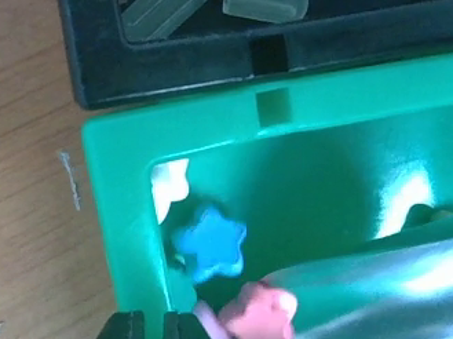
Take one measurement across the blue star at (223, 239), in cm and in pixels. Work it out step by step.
Real span ~ 1.9 cm
Opposite edges: (191, 258), (245, 228)
Span in the image = sqrt((245 - 191)**2 + (258 - 228)**2) = 62 px
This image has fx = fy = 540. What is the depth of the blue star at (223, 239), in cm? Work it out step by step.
Depth = focal length * real span / span in the image = 540 * 1.9 / 62 = 16.5 cm
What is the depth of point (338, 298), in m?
0.15
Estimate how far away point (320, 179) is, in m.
0.18
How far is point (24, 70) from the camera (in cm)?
16.2
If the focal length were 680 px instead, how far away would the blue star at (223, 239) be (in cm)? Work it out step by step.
Depth = focal length * real span / span in the image = 680 * 1.9 / 62 = 20.8 cm
